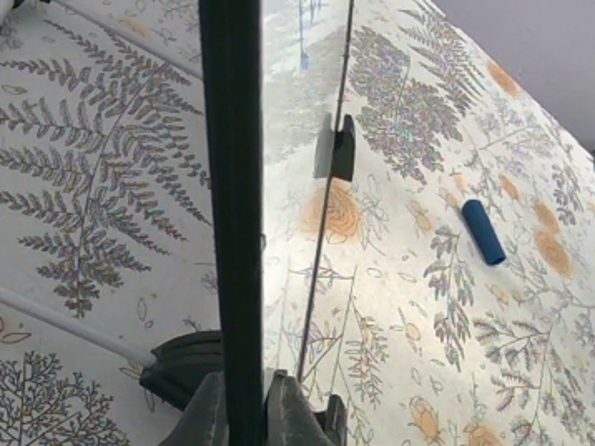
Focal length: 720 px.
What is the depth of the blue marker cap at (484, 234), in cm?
45.3
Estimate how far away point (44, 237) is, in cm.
23.9
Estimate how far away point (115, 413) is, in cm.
21.9
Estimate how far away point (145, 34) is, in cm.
33.9
